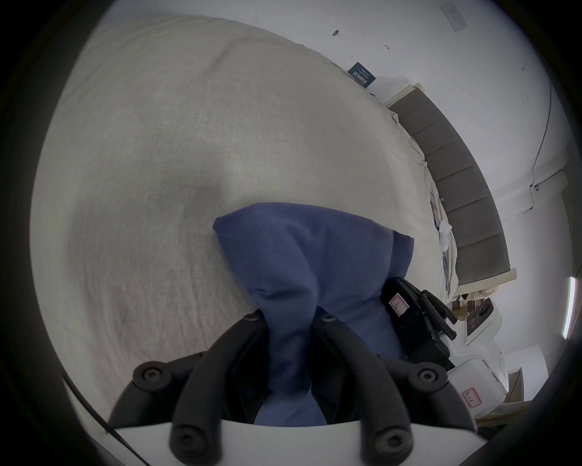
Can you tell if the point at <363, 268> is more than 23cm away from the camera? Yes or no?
No.
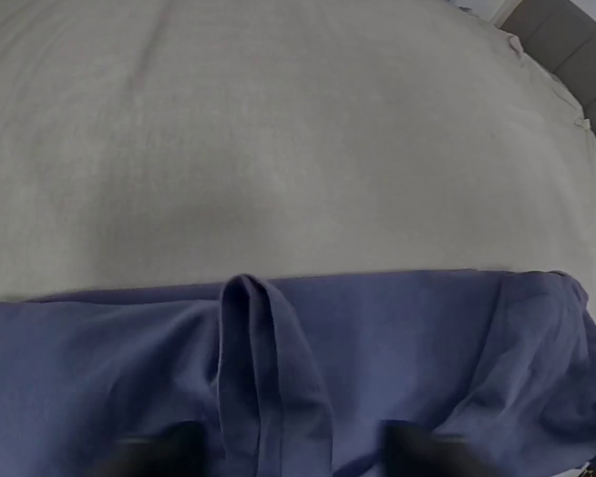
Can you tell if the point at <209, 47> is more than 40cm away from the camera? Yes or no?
No.
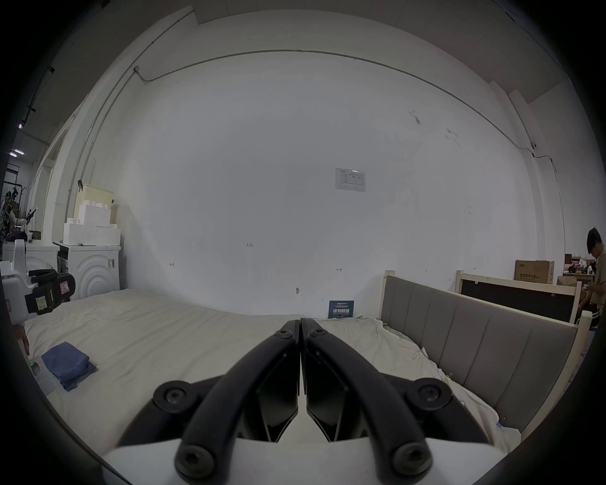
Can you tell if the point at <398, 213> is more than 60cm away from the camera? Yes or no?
Yes.
